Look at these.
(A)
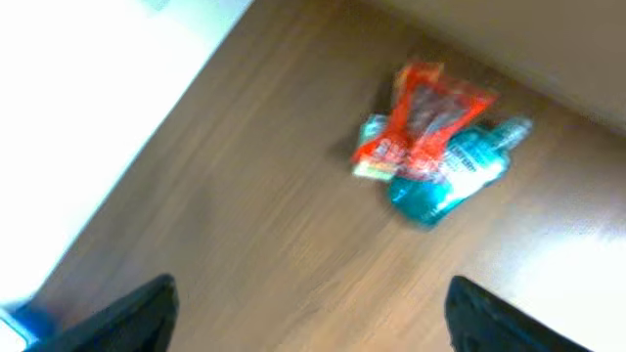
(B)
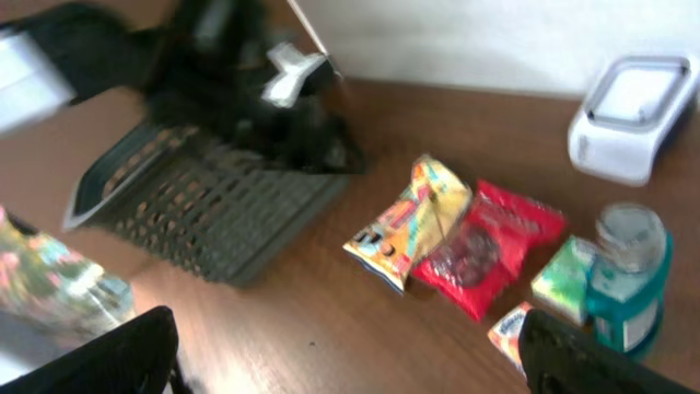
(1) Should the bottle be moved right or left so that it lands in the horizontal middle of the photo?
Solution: Left
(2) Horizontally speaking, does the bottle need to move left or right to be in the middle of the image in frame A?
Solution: Left
